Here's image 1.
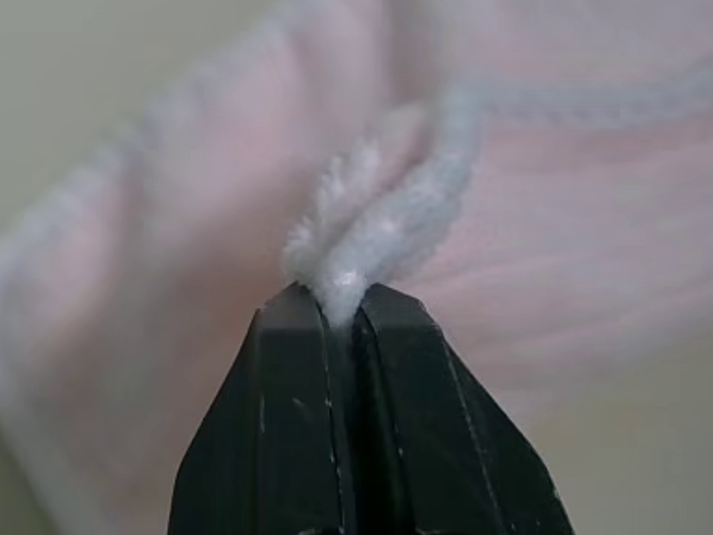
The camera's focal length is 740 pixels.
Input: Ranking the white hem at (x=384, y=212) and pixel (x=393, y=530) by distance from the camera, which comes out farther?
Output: the white hem at (x=384, y=212)
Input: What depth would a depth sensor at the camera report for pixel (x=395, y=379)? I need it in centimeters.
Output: 7.2 cm
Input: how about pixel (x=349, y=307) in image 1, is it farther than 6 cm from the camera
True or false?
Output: true
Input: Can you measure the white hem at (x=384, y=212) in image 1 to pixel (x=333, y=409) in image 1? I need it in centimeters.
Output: 4.0 cm
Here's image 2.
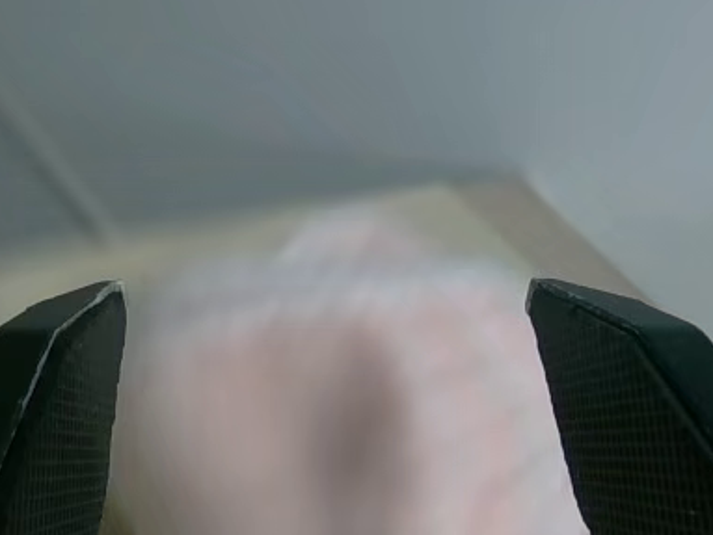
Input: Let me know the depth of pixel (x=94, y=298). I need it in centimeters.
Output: 8.9 cm
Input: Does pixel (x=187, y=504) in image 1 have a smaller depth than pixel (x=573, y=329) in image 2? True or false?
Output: true
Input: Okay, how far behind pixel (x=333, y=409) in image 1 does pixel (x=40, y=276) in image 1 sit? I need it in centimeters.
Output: 11.4 cm
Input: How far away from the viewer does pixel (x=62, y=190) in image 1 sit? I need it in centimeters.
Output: 19.6 cm
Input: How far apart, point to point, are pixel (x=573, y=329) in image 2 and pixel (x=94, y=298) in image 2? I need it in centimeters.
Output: 6.0 cm
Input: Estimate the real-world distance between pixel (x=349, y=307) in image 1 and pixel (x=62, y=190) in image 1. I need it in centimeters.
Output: 14.0 cm
